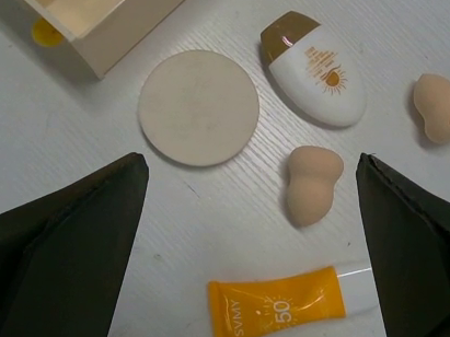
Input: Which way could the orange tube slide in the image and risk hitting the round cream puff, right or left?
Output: left
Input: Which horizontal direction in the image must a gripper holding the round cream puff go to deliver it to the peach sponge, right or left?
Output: right
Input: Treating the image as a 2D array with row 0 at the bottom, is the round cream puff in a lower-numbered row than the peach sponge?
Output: no
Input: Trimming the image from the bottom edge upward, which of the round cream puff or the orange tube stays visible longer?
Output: the round cream puff
